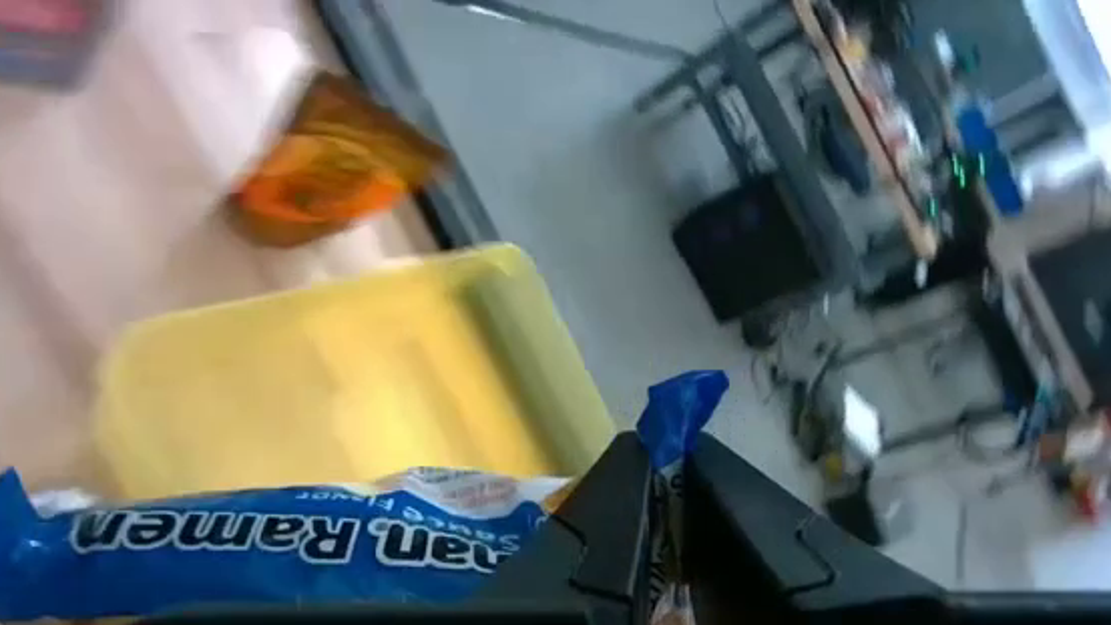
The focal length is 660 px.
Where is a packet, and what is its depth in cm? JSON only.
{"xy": [350, 157], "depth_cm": 32.7}
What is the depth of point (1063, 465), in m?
4.302
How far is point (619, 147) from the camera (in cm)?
272.8
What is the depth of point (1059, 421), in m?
2.868
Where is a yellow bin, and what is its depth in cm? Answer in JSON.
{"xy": [350, 380], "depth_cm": 38.0}
